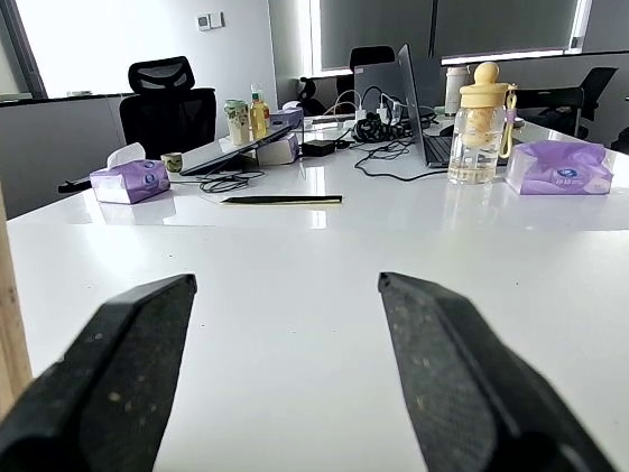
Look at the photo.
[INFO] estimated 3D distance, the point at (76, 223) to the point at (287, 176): 42.0 centimeters
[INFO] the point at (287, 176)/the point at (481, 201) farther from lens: The point at (287, 176)
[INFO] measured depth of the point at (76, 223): 56.1 centimeters
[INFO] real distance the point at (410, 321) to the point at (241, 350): 20.5 centimeters
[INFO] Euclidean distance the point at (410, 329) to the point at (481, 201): 52.5 centimeters
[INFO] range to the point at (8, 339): 10.2 centimeters
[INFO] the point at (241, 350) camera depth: 25.7 centimeters
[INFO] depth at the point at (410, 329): 8.1 centimeters
